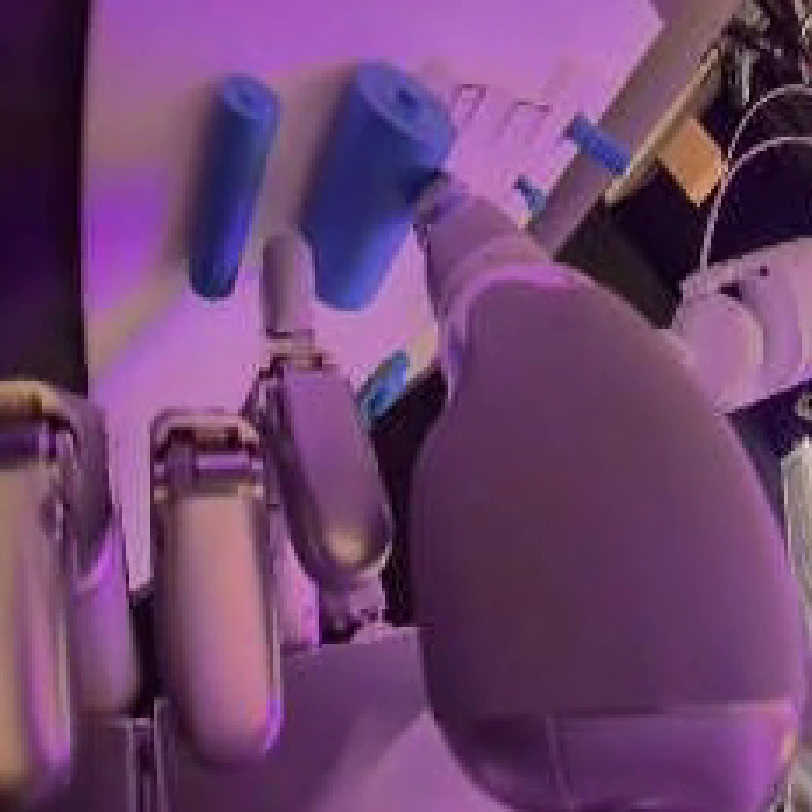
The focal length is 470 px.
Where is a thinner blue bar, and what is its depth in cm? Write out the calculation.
Location: (232, 176)
Edge pixels: (201, 294), (252, 80)
Size in the image = √((252 − 201)² + (294 − 80)²) = 220 px
Actual size ≈ 4.7 cm
Depth = focal length × actual size ÷ size in the image = 470 × 4.7 ÷ 220 = 10.0 cm
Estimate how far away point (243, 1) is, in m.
0.085
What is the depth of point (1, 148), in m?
0.069
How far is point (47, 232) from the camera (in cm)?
8.8
